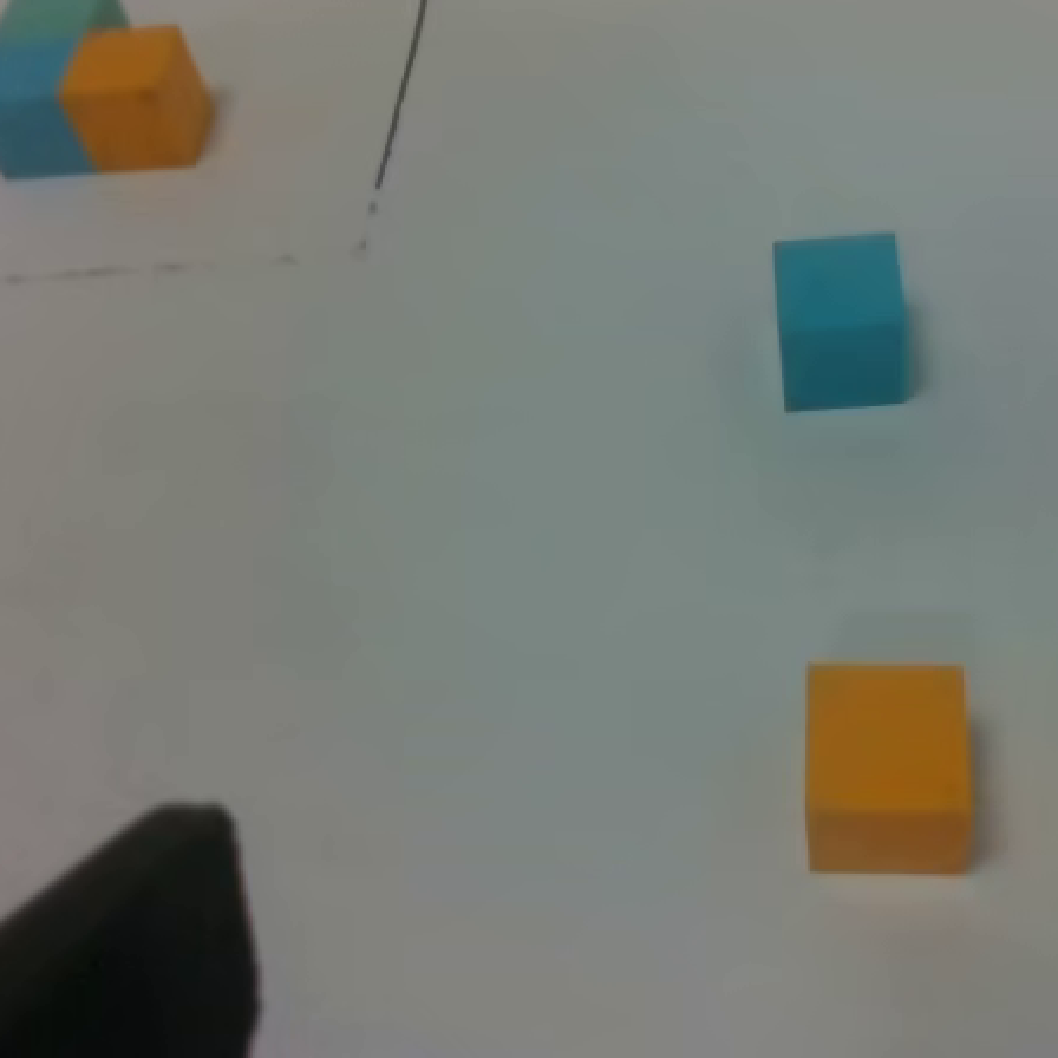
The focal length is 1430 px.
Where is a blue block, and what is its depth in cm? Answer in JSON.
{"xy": [839, 296], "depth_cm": 45.0}
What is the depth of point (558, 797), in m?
0.385
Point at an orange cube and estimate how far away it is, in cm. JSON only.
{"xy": [886, 726], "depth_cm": 35.3}
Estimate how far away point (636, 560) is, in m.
0.433
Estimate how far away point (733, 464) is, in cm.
45.6
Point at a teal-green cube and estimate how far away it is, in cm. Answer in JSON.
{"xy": [57, 8], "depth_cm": 56.9}
